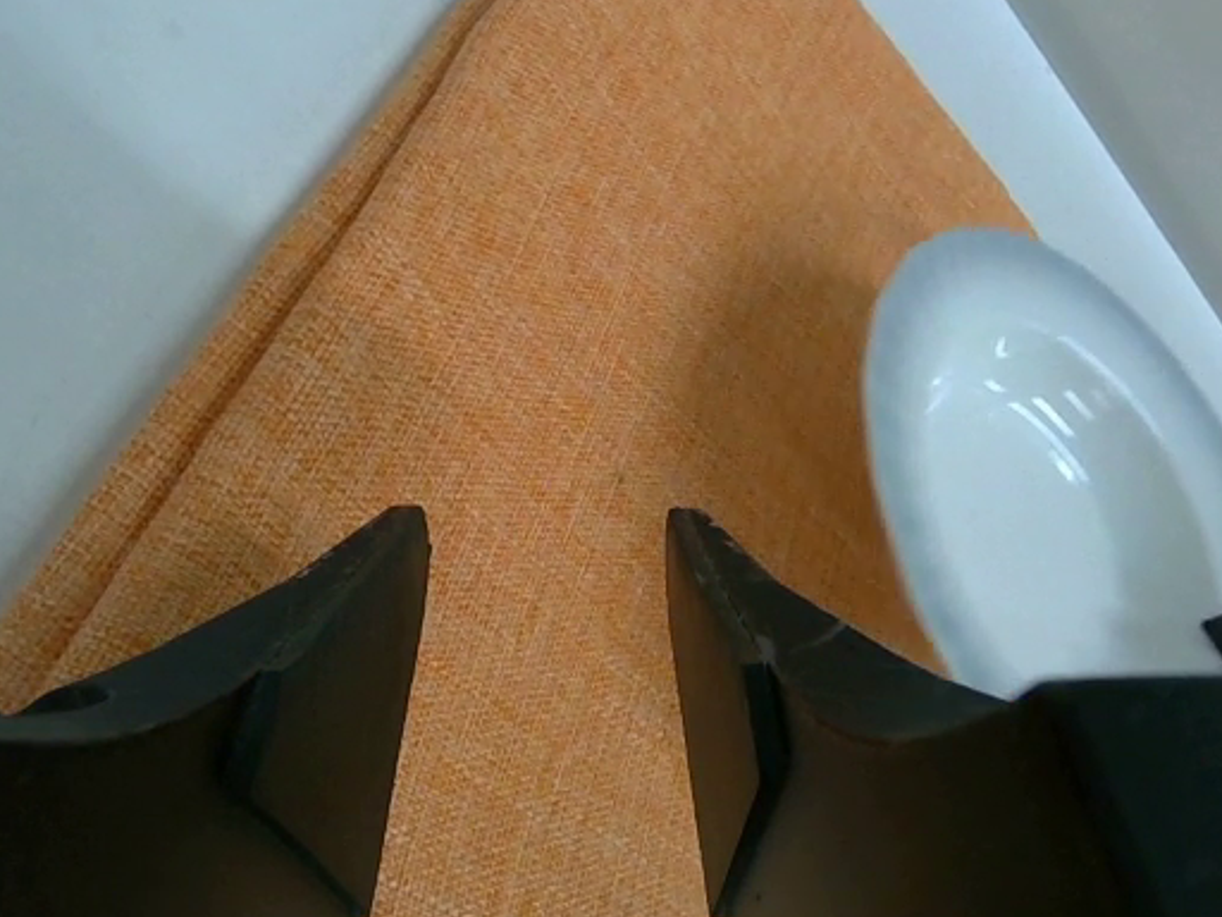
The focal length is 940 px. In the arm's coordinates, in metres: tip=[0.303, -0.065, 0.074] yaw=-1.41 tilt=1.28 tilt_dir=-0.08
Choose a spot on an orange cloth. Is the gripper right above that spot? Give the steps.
Orange cloth: at (566, 311)
Going straight down, the gripper lands at: (386, 574)
Offset right in the image ≈ 0.043 m
Offset up in the image ≈ 0.069 m
Image right, in the arm's axes = (cos(yaw), sin(yaw)) = (cos(-1.41), sin(-1.41)) = (0.160, -0.987)
Image up, in the arm's axes = (-sin(yaw), cos(yaw)) = (0.987, 0.160)
Move = offset right · image right + offset up · image up = 0.043 · (0.160, -0.987) + 0.069 · (0.987, 0.160) = (0.075, -0.031) m
New position = tip + move = (0.303, -0.065) + (0.075, -0.031) = (0.378, -0.096) m
Length of the move = √(0.075² + (-0.031)²) = 0.081 m
Lined up (within 0.02 m)? 0.081 ≥ 0.02, so no
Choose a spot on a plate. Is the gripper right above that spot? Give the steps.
Plate: at (1075, 514)
Going straight down, the gripper lands at: (386, 574)
Offset right in the image ≈ 0.227 m
Offset up in the image ≈ 0.033 m
Image right, in the arm's axes = (cos(yaw), sin(yaw)) = (cos(-1.41), sin(-1.41)) = (0.160, -0.987)
Image up, in the arm's axes = (-sin(yaw), cos(yaw)) = (0.987, 0.160)
Move = offset right · image right + offset up · image up = 0.227 · (0.160, -0.987) + 0.033 · (0.987, 0.160) = (0.069, -0.219) m
New position = tip + move = (0.303, -0.065) + (0.069, -0.219) = (0.372, -0.284) m
Length of the move = √(0.069² + (-0.219)²) = 0.230 m
Lined up (within 0.02 m)? 0.230 ≥ 0.02, so no
